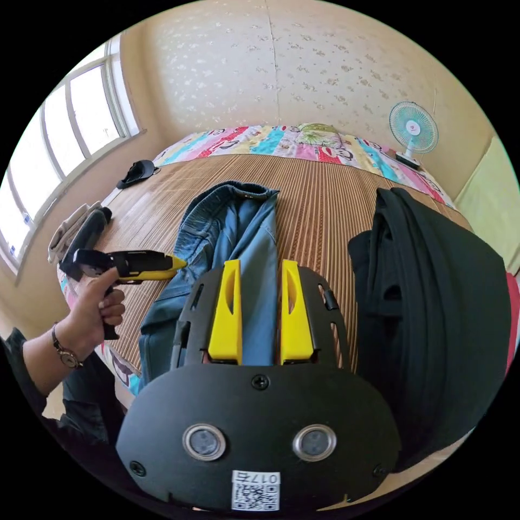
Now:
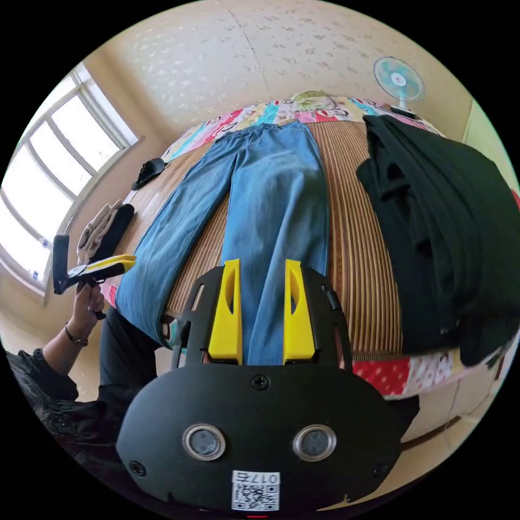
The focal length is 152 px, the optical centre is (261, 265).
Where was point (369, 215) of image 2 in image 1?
[352, 297]
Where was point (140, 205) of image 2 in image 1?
[119, 210]
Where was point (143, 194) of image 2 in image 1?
[125, 198]
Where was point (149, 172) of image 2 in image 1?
[137, 174]
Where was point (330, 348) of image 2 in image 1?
on the gripper
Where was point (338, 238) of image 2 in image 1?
hidden
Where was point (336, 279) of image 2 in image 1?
hidden
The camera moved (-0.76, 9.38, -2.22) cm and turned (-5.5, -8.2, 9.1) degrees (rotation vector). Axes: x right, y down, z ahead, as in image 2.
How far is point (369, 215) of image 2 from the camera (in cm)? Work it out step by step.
In image 1: (352, 297)
Lens distortion: too large to triangulate
Depth by eye ≈ 22.1 cm
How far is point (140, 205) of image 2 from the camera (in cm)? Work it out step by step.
In image 1: (119, 210)
Lens distortion: too large to triangulate
Depth by eye ≈ 56.1 cm
